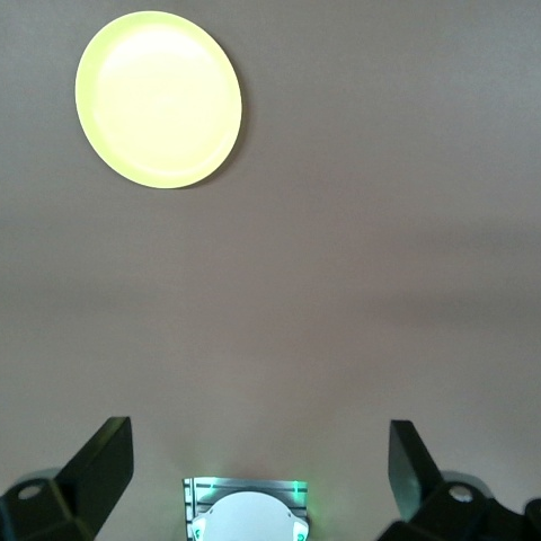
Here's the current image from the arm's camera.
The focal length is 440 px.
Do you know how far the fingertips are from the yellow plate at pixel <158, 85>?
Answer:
44.9 centimetres.
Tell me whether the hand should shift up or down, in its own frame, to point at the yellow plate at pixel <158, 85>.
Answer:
Up.
